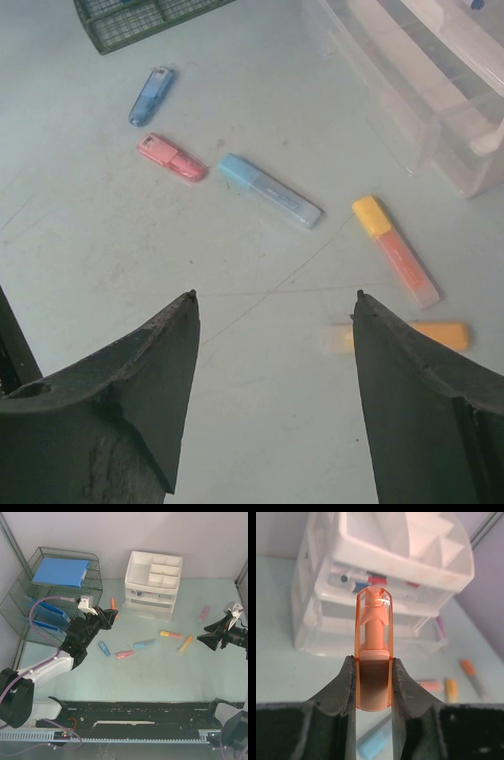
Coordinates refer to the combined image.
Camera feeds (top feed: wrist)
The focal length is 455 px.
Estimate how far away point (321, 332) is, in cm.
39.0
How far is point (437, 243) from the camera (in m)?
0.41
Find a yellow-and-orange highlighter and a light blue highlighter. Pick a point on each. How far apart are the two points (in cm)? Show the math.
Yellow-and-orange highlighter: at (395, 252), depth: about 39.8 cm
Light blue highlighter: at (268, 190), depth: about 44.3 cm
Offset across the image: about 12.7 cm
Depth offset = 44.3 - 39.8 = 4.5 cm
Distance = sqrt(offset across the image^2 + depth offset^2) = sqrt(12.7^2 + 4.5^2) = 13.5 cm
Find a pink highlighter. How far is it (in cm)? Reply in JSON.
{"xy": [170, 156], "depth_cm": 47.7}
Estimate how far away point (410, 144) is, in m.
0.46
